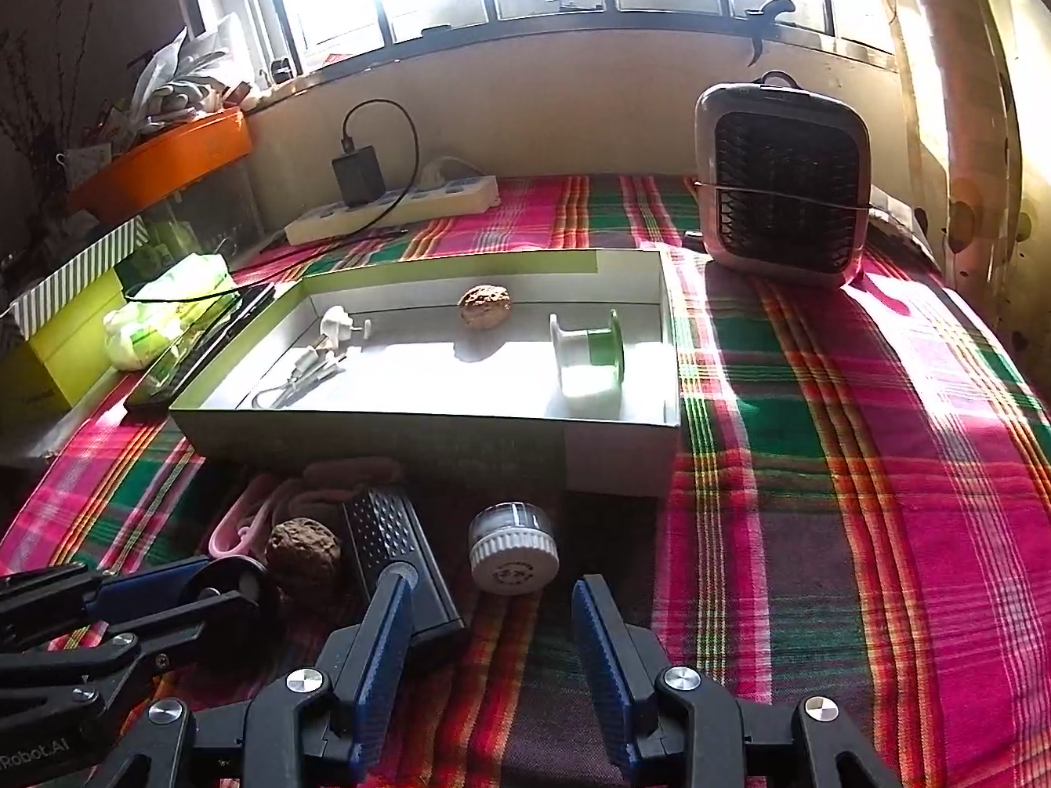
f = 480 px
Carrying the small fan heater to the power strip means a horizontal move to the left in the frame.
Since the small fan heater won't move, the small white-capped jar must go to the right in the image to meet it.
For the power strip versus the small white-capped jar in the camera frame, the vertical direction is up.
